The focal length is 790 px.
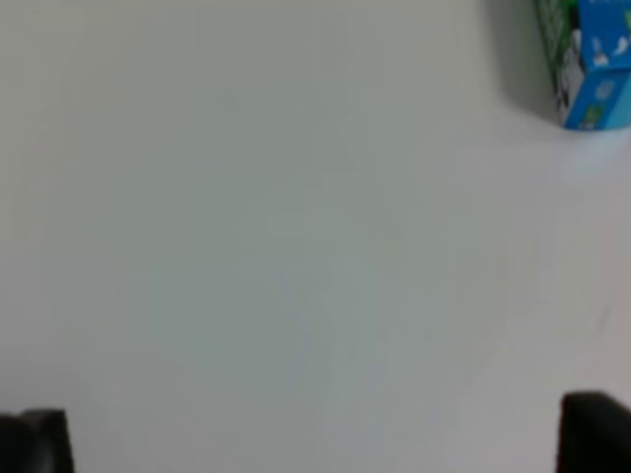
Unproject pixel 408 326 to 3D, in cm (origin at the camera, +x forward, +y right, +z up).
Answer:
(41.5, 4.8, -4.7)

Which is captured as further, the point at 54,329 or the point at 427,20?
the point at 427,20

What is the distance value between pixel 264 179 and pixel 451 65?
140 mm

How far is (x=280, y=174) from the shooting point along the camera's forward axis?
45.2 centimetres

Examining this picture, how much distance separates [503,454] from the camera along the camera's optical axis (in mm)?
388

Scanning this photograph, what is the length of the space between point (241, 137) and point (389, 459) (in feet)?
0.653

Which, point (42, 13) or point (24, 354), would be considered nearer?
point (24, 354)

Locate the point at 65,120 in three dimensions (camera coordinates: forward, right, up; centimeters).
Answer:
(46.2, -14.6, 6.8)

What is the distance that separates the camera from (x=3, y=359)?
398 mm

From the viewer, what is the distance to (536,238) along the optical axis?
17.36 inches

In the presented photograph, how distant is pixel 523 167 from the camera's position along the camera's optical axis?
0.461 meters

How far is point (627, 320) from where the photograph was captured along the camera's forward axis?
0.421 meters

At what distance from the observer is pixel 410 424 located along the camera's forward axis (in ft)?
1.288

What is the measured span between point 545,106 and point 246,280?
0.688 feet

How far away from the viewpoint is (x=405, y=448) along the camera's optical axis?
15.22 inches

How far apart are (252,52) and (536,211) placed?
194mm

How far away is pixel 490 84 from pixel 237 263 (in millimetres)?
192

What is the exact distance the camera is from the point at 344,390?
1.307 ft

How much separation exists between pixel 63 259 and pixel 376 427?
7.40 inches

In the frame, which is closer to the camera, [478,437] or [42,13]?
[478,437]

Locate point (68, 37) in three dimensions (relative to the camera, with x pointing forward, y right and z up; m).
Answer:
(0.489, -0.153, 0.123)
